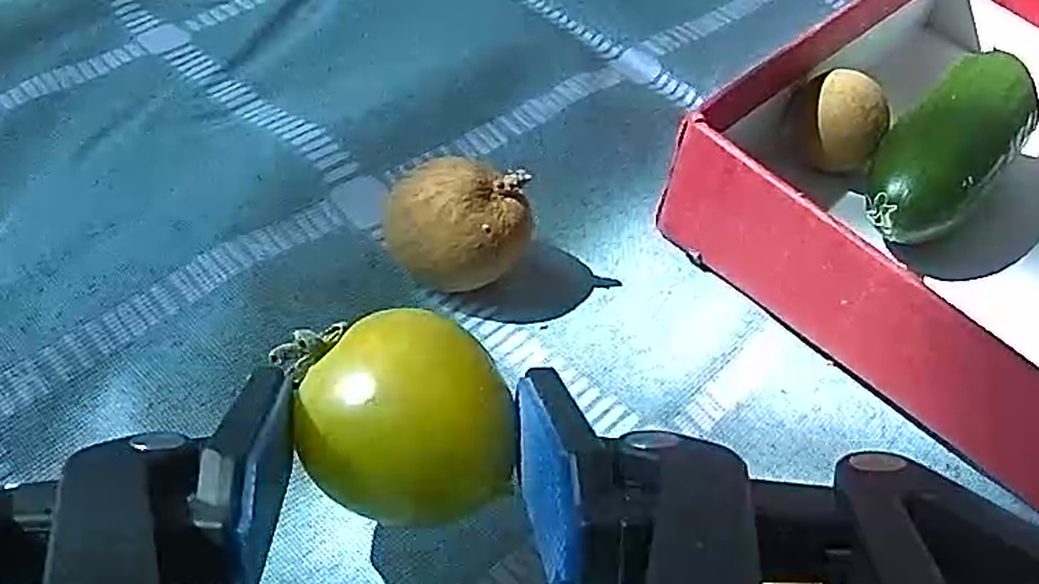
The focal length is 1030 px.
Camera-wise, the small brown fruit located at column 454, row 219 or the yellow-green tomato located at column 408, row 431, which is closer?
Options: the small brown fruit | the yellow-green tomato
Answer: the yellow-green tomato
need distance the small brown fruit located at column 454, row 219 to the yellow-green tomato located at column 408, row 431
Options: 3 inches | 5 inches
Answer: 3 inches
Does the small brown fruit located at column 454, row 219 fit in 0.7 inches of space side to side?
Options: No | Yes
Answer: No
